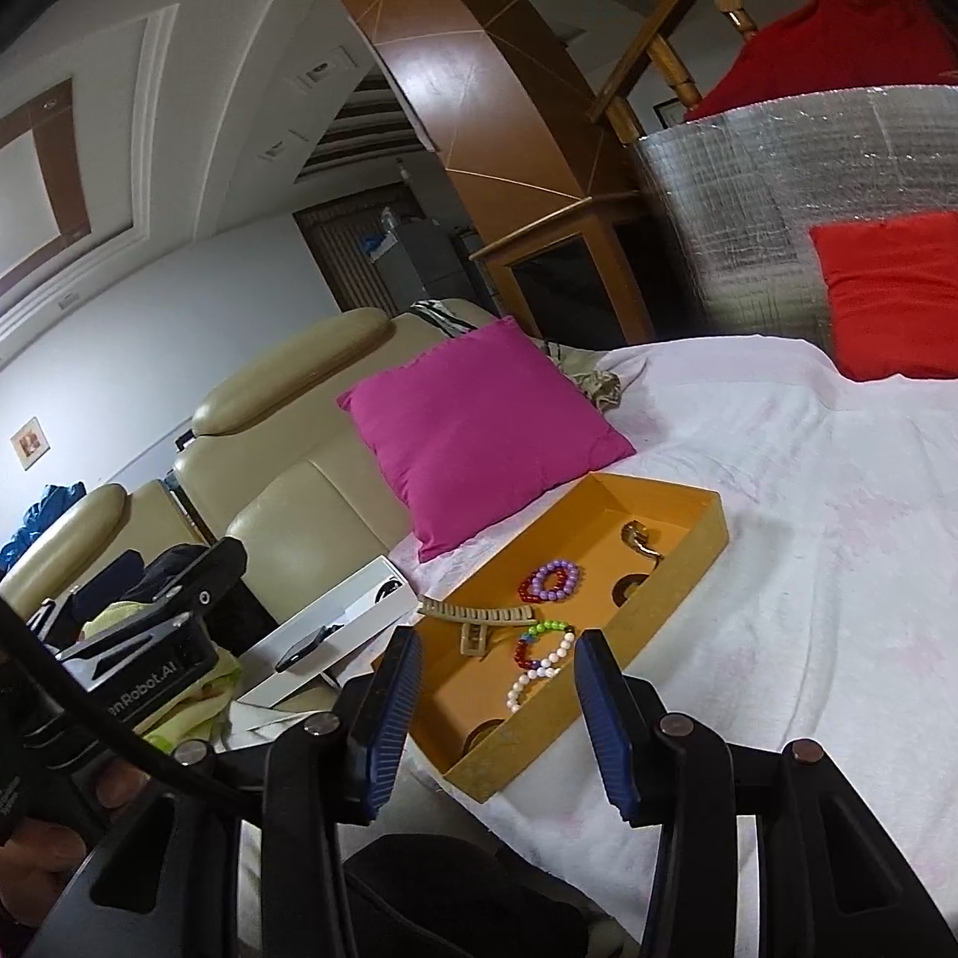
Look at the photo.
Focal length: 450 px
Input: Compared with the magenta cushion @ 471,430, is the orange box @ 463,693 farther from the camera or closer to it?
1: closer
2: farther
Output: 1
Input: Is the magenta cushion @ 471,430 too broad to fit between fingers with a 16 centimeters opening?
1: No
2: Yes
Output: 2
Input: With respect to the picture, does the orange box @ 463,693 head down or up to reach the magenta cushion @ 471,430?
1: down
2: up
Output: 2
